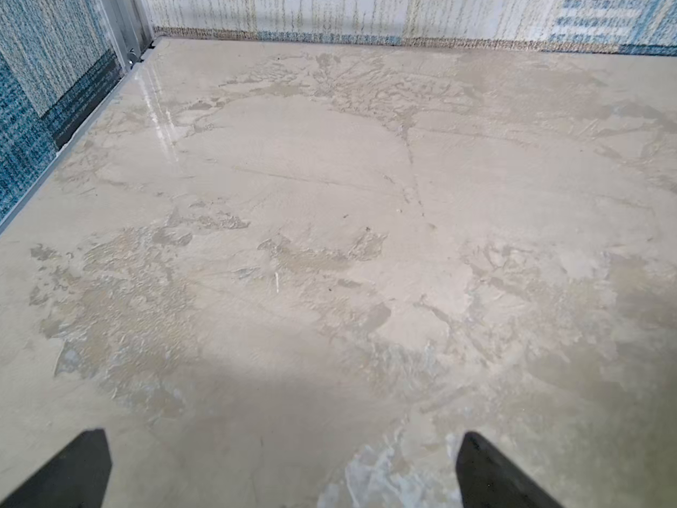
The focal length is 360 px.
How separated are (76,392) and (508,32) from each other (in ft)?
1.506

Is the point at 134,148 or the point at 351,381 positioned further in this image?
the point at 134,148

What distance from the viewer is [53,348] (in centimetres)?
16.6

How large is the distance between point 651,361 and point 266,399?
0.177 meters

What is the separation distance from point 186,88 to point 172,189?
0.124 m

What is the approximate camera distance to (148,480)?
14.0 centimetres

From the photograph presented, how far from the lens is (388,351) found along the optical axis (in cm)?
18.3

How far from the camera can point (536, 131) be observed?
0.294 m

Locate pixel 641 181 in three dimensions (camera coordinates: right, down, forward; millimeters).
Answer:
(190, -44, 266)

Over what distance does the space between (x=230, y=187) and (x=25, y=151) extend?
0.213m

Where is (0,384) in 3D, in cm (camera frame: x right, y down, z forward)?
(-16.4, 6.0, 15.3)

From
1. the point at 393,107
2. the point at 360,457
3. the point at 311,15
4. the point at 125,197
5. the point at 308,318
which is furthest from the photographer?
the point at 311,15

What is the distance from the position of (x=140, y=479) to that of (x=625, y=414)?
8.06 inches

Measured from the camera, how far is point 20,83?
268 mm

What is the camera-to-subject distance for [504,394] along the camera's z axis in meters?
0.176

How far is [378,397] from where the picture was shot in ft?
0.556

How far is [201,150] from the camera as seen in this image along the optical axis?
0.261 m

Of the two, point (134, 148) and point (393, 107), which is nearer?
point (134, 148)

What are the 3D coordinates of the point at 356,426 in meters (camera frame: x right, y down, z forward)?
(0.006, 0.070, 0.162)

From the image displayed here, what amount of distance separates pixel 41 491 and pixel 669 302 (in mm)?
267

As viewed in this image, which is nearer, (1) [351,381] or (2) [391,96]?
(1) [351,381]

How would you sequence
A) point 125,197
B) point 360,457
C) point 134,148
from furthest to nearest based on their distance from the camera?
1. point 134,148
2. point 125,197
3. point 360,457

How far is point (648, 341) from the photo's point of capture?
7.80 inches
